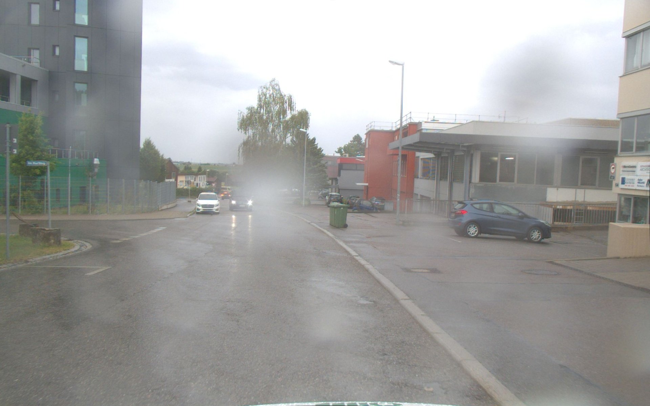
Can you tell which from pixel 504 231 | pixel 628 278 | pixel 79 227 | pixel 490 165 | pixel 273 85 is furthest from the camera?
pixel 273 85

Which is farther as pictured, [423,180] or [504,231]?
[423,180]

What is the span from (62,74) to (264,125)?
21803mm

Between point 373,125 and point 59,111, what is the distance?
1428 inches

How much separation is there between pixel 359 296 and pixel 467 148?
28937mm

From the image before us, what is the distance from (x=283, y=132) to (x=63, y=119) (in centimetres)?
2608

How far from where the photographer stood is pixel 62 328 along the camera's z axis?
6.32 m

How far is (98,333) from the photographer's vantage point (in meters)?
6.08

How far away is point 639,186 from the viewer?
21.7m

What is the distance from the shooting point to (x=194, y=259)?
13169mm

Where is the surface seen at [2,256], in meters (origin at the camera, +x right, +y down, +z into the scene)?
(-7.95, 1.32, 13.24)

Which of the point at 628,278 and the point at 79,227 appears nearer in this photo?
the point at 628,278

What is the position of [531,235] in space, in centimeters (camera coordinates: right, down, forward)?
(782, 134, 2129)

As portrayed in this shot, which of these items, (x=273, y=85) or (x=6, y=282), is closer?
(x=6, y=282)

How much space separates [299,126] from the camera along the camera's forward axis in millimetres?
63639

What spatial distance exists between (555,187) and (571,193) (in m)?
1.13

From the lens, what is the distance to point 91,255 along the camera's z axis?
13788 millimetres

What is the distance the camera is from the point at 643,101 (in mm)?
21667

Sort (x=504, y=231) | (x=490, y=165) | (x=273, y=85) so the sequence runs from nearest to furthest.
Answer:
(x=504, y=231)
(x=490, y=165)
(x=273, y=85)

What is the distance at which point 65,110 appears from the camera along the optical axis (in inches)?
2030

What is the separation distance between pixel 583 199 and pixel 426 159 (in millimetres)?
17892

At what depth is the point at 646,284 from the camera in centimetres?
993

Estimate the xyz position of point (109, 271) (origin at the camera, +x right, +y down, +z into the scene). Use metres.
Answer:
(-4.48, 1.39, 11.08)
